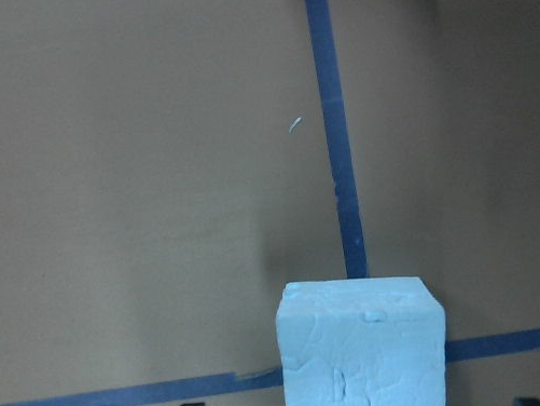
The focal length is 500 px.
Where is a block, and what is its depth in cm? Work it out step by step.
Pixel: (363, 377)
Endpoints: (284, 382), (444, 375)
Size in the image = sqrt((444 - 284)^2 + (382 - 375)^2) = 160 px
Physical size ≈ 5.5 cm
Distance from the camera = focal length * physical size / size in the image = 500 * 5.5 / 160 = 17.2 cm
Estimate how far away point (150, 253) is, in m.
0.227
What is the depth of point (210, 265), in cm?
22.7
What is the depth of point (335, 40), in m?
0.215
